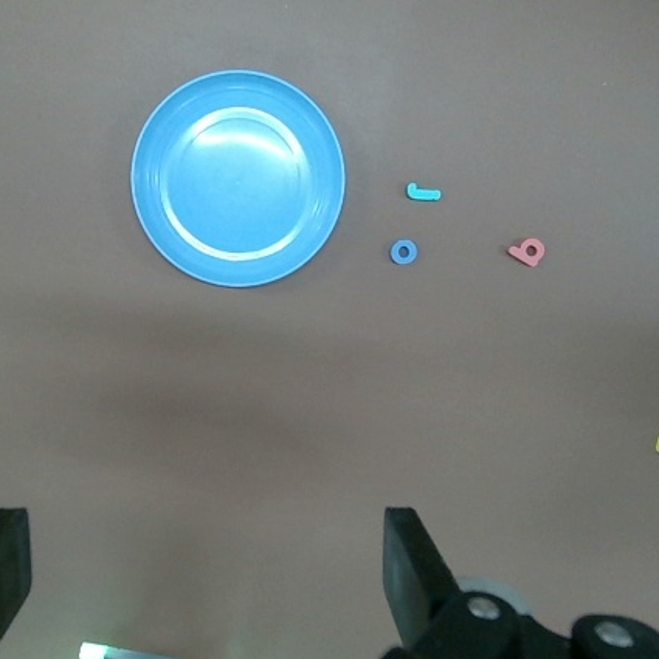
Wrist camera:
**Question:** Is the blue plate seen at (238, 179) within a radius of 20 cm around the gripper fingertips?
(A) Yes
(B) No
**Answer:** B

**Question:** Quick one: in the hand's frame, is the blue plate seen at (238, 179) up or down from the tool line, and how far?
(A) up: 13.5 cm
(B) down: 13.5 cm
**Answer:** A

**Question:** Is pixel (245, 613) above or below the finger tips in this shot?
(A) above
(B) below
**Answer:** B

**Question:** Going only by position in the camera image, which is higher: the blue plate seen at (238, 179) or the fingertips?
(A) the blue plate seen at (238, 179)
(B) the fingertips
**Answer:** A

